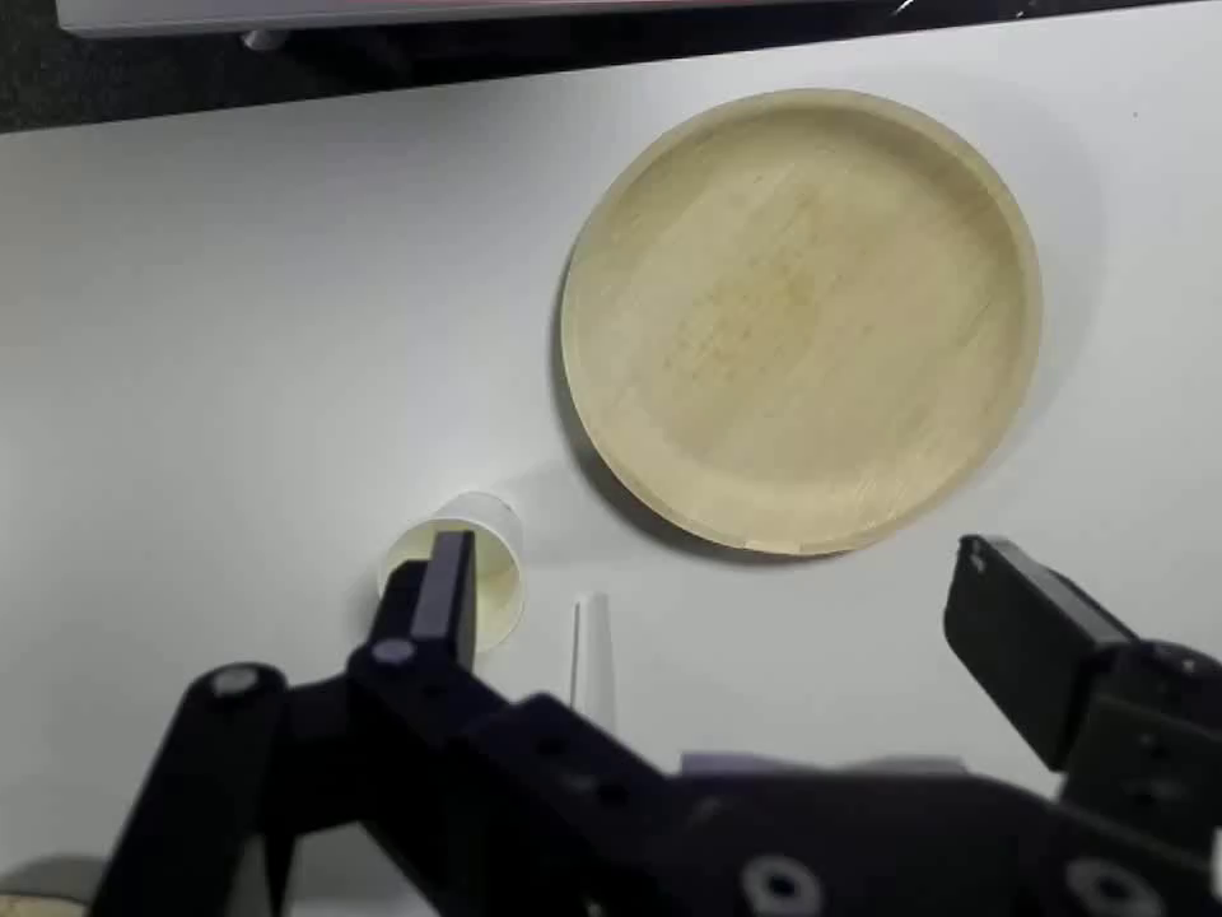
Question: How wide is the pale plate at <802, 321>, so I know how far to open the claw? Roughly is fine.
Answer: about 25 cm

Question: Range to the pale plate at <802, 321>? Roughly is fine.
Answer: about 49 cm

